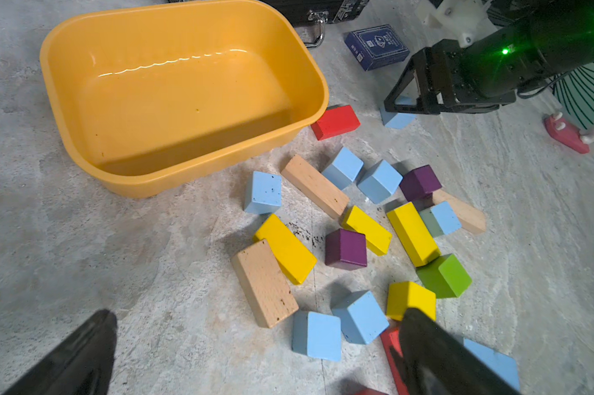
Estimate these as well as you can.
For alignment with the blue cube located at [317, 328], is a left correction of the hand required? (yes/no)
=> No
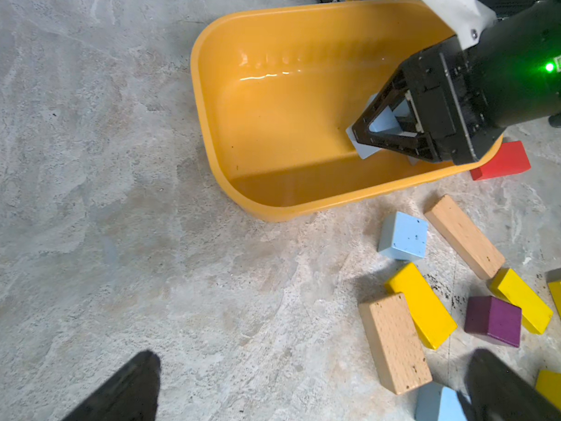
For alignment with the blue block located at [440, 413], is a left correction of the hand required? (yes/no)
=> No
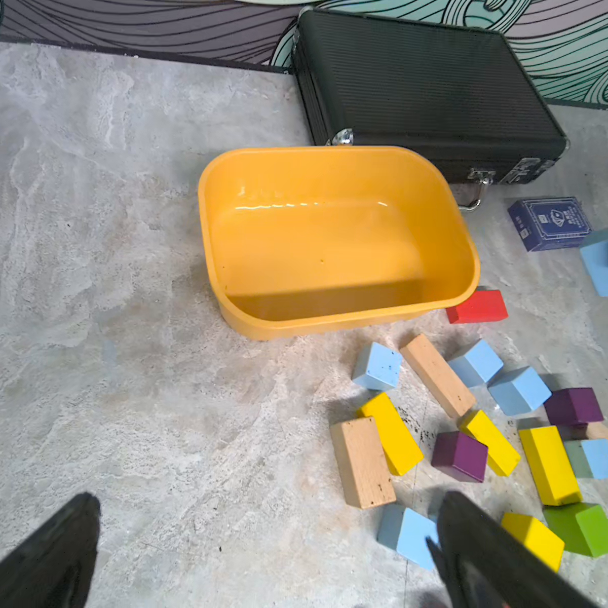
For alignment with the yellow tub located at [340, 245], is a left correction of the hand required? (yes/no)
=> No
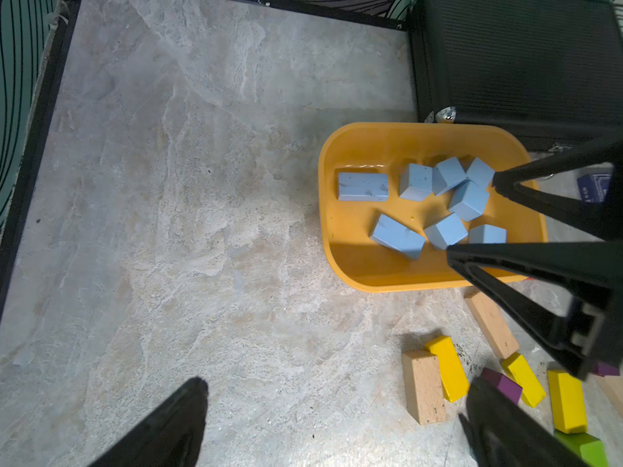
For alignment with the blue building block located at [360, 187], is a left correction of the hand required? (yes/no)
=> No
